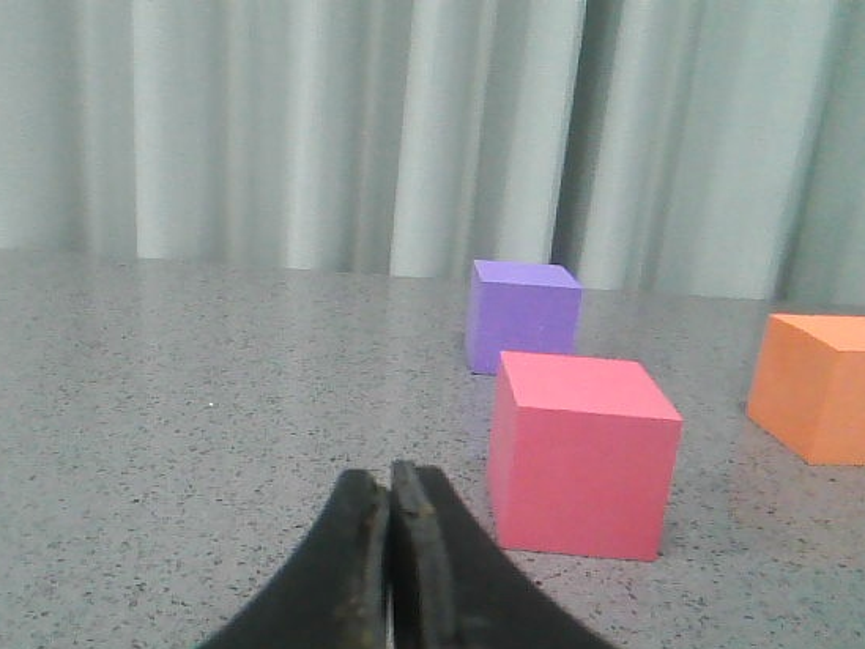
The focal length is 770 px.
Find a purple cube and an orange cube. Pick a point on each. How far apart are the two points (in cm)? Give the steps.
Purple cube: at (523, 303), depth ~ 46.6 cm
Orange cube: at (821, 381), depth ~ 38.6 cm
Difference in the image plane ~ 14.0 cm
Depth difference = 46.6 - 38.6 = 8.0 cm
Straight-line distance = sqrt(difference in the image plane**2 + depth difference**2) = sqrt(14.0**2 + 8.0**2) = 16.1 cm
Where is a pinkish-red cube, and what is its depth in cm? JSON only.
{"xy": [583, 426], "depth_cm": 28.1}
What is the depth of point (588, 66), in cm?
68.0
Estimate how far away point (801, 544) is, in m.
0.319
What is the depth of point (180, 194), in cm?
69.3
